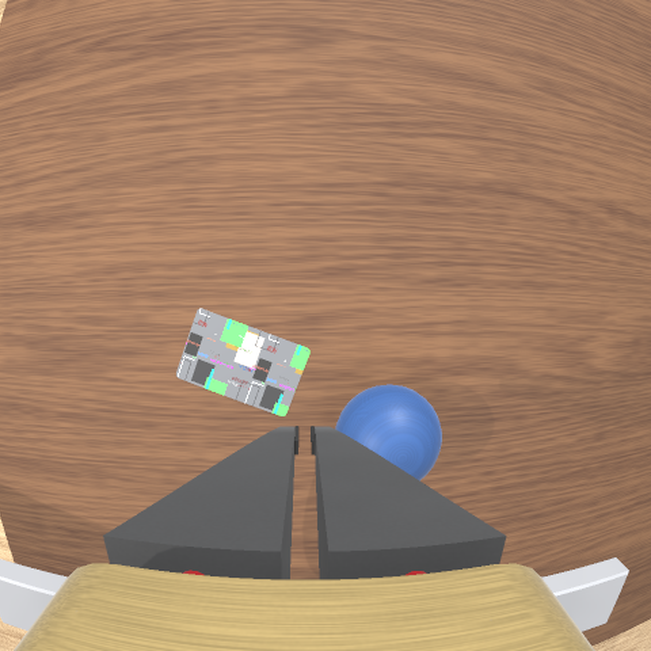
the card at (242, 362) depth value (inches) = 12.0
distance from fingertips to the ball at (395, 427) (inches) = 3.9
the spot at pixel (407, 194) depth from viewpoint (inches) = 11.8
fingertips to the spot at pixel (511, 429) (inches; count right and up and forward as positive) = (6.8, -2.4, 5.9)
the spot at pixel (407, 194) horizontal side vs hand = right
